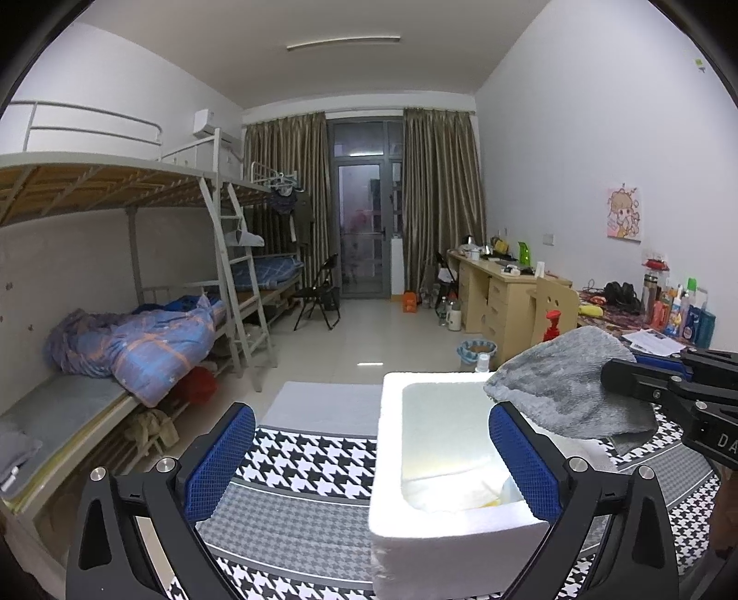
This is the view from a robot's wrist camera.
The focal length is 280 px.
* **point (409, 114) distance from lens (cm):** 301.9
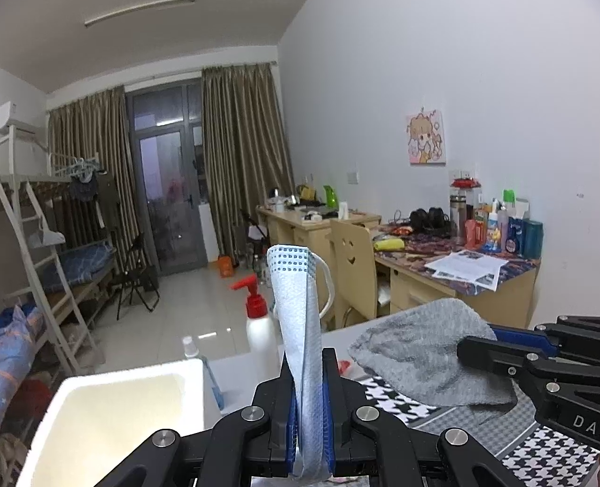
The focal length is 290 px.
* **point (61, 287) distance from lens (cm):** 193.6
